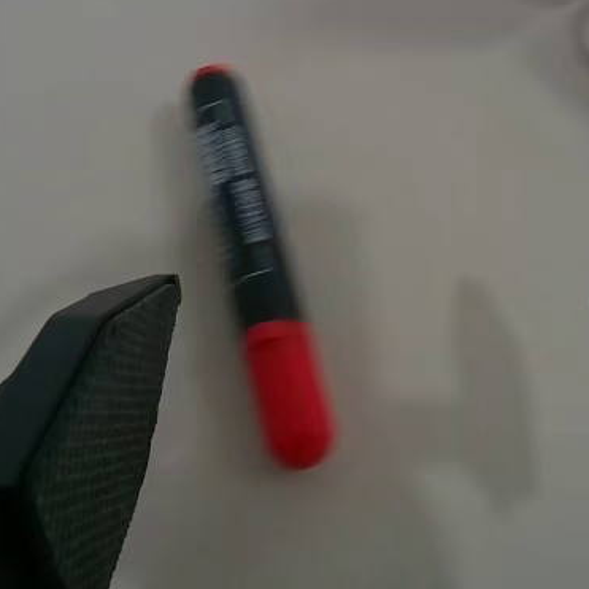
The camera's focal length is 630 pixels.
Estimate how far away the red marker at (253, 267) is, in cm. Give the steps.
Actual size ≈ 1.5 cm
Edge pixels: (226, 274), (284, 260)
Apparent size = √((284 - 226)² + (274 - 260)²) = 60 px
Distance from the camera = focal length × actual size / apparent size = 630 × 1.5 / 60 = 15.8 cm
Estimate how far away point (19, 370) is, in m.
0.07
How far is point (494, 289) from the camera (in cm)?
16.5
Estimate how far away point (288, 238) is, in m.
0.18
